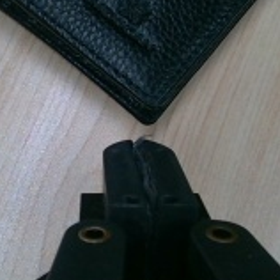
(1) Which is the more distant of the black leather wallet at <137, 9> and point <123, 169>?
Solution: The black leather wallet at <137, 9>
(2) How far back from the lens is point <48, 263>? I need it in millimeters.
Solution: 118 millimeters
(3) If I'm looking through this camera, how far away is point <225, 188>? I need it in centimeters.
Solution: 13.3 centimeters
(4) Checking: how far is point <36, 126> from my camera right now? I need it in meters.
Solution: 0.129 meters
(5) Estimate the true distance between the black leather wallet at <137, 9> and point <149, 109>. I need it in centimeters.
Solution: 3.4 centimeters
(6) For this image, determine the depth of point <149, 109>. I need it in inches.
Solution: 4.8 inches
